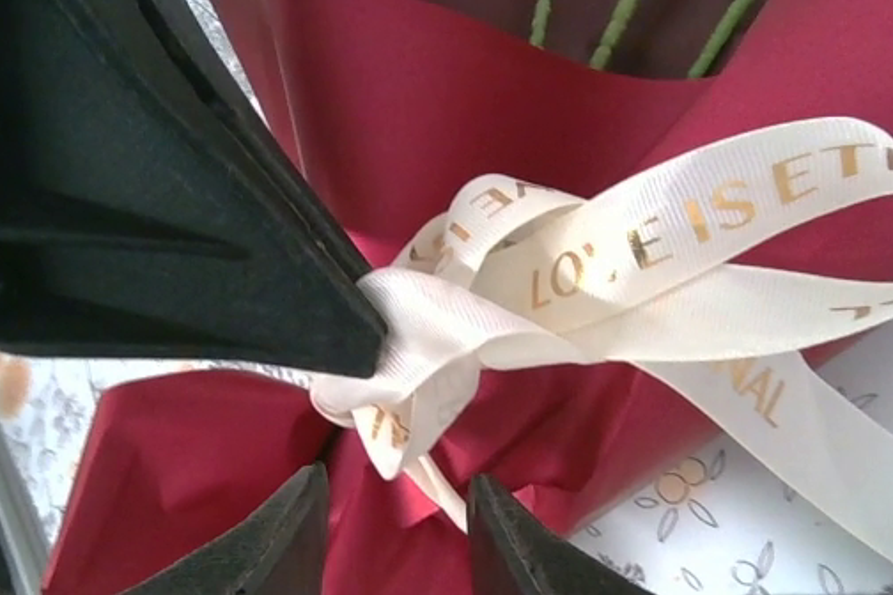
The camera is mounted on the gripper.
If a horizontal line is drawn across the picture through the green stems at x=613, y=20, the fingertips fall below it.
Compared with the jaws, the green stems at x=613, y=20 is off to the right.
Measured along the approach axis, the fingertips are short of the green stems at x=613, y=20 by 0.177 metres.
